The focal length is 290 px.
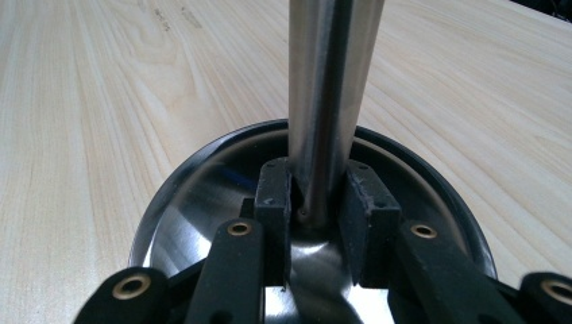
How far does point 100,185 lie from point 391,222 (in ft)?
0.458

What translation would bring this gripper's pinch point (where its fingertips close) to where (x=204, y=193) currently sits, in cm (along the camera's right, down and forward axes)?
(-4.3, 0.7, 1.2)

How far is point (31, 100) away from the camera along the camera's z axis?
0.193 metres

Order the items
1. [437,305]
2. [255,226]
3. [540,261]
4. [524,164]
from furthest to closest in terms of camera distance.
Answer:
[524,164]
[540,261]
[255,226]
[437,305]

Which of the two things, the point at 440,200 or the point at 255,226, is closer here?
the point at 255,226

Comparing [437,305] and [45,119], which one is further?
[45,119]

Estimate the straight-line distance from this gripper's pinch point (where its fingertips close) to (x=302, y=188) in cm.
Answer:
2.8

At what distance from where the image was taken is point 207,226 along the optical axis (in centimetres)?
10.7

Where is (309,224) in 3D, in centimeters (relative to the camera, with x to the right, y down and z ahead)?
(0.8, 2.0, 9.4)

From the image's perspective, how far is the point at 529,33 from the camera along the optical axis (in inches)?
10.15

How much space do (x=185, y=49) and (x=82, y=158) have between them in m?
0.121

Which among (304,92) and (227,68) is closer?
(304,92)

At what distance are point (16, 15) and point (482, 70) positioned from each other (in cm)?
41.4

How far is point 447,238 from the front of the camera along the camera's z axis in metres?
0.065

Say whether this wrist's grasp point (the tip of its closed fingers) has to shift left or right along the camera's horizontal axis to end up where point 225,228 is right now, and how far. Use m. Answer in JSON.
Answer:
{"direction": "left", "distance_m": 0.023}

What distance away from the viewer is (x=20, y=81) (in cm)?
20.7

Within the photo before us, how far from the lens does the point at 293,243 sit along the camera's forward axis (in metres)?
0.097

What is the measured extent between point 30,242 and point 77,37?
0.202 metres

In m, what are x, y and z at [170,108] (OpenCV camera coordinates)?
(-0.073, -0.033, 0.185)

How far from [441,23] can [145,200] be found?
0.287 metres

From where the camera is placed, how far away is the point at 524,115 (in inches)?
7.19

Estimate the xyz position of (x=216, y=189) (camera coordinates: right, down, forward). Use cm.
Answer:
(-3.0, 1.2, 12.5)

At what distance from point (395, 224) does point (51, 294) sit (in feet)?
0.419

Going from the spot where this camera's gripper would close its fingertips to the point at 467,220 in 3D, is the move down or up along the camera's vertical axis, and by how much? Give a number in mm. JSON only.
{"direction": "down", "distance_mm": 20}

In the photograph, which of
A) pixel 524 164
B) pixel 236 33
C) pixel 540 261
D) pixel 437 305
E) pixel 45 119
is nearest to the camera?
pixel 437 305

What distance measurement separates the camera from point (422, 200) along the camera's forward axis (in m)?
0.123

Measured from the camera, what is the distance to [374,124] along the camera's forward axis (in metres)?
0.176
